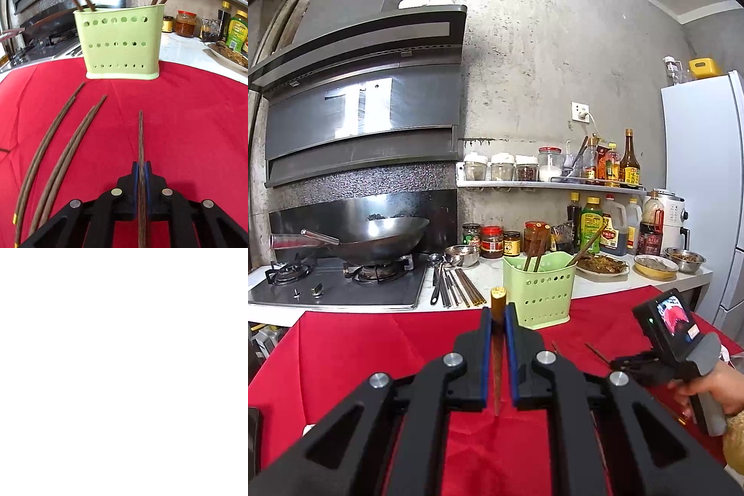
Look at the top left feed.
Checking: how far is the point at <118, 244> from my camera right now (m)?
That's 0.083 m.
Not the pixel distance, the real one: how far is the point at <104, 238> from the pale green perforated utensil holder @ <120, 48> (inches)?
Estimated: 8.8 in.
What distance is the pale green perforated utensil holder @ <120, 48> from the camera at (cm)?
Looks like 18.8 cm.
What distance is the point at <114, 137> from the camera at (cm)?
It's about 15.5 cm away.
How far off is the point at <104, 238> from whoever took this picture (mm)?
Looks like 40 mm.
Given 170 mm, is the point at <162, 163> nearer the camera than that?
yes
